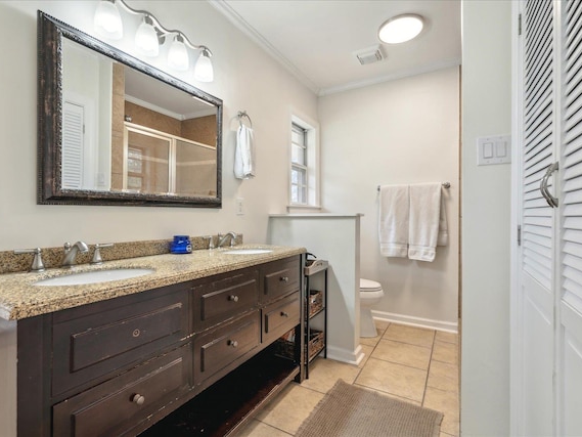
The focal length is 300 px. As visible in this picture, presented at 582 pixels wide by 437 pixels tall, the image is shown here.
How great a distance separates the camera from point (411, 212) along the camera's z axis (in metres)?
2.88

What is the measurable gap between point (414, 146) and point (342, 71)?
1.04m

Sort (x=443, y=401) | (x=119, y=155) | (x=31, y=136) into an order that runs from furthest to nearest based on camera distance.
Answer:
(x=443, y=401) > (x=119, y=155) > (x=31, y=136)

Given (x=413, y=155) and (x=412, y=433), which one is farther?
(x=413, y=155)

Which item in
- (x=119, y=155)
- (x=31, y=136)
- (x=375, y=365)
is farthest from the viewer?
(x=375, y=365)

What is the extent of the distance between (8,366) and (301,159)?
9.99 ft

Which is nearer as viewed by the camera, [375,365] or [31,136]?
[31,136]

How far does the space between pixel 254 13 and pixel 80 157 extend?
64.4 inches

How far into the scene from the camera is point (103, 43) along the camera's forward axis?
1372 millimetres

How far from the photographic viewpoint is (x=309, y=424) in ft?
5.10

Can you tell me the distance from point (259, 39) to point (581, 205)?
97.5 inches

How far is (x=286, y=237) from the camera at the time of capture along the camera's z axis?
97.6 inches

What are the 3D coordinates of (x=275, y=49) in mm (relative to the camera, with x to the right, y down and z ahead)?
(-137, -1469, 2636)

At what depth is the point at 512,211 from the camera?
114 cm

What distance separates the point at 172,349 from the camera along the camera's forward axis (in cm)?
104

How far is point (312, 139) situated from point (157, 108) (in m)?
2.06

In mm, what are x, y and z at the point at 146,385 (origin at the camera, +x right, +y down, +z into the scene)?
(-459, 530, 951)

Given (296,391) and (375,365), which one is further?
(375,365)

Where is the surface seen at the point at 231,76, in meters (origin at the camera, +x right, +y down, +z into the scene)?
(-0.43, -1.03, 2.19)

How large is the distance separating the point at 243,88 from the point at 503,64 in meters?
1.67

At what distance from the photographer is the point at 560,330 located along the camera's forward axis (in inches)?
28.0

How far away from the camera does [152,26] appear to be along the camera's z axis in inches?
60.4

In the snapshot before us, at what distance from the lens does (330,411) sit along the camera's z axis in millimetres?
1662
